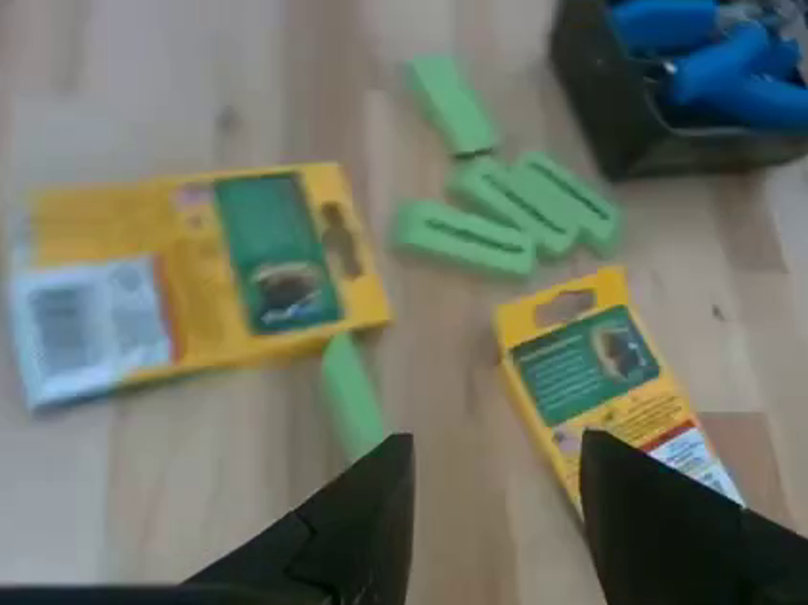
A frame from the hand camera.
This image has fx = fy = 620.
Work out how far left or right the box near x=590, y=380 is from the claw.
4.6 cm to the right
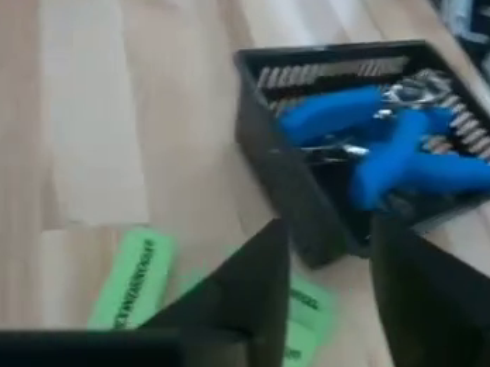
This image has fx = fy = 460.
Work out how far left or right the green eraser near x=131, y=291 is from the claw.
7.3 cm to the left
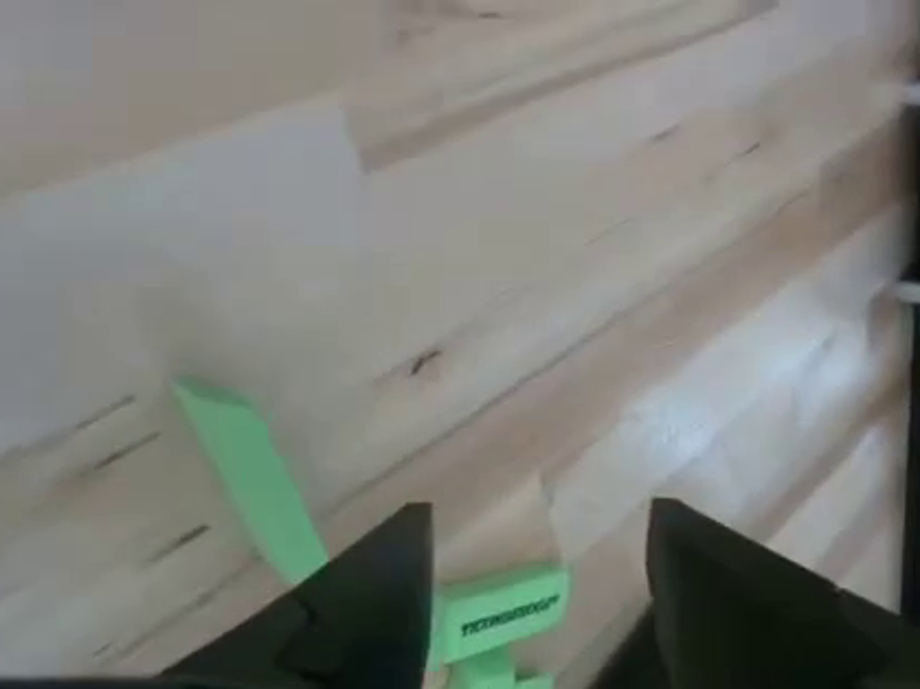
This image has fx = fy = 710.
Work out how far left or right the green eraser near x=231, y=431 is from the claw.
6.8 cm to the left
